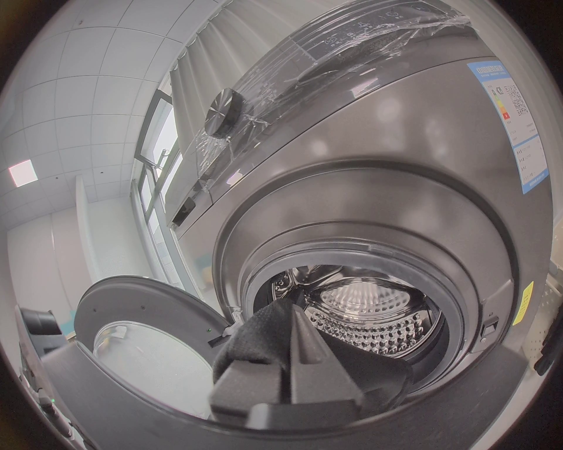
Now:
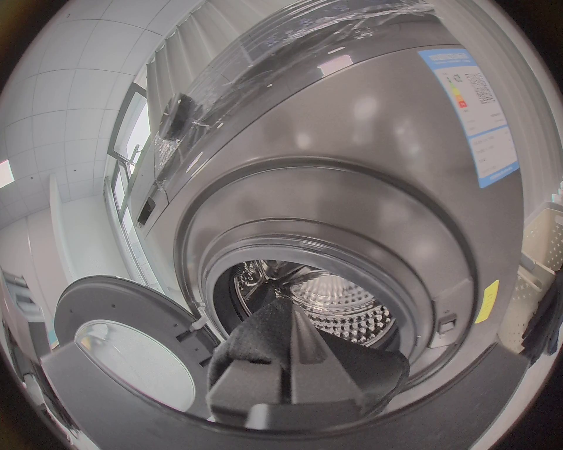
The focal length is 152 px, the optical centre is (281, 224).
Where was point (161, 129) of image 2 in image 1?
[207, 127]
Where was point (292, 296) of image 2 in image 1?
[322, 303]
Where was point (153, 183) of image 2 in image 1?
[196, 183]
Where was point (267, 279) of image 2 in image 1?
[297, 284]
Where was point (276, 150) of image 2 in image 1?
[347, 151]
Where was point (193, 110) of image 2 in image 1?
[247, 107]
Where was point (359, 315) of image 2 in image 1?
[390, 324]
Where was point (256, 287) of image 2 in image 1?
[285, 292]
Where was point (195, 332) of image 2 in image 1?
[228, 337]
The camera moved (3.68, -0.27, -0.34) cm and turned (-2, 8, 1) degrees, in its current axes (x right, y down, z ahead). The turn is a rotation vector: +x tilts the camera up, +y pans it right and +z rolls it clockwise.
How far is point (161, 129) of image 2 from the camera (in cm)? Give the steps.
Same point in image 1: (207, 127)
Lens distortion: too large to triangulate
Depth ~ 13.4 cm
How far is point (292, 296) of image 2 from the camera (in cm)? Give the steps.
Same point in image 1: (322, 303)
Lens distortion: too large to triangulate
Depth ~ 52.8 cm
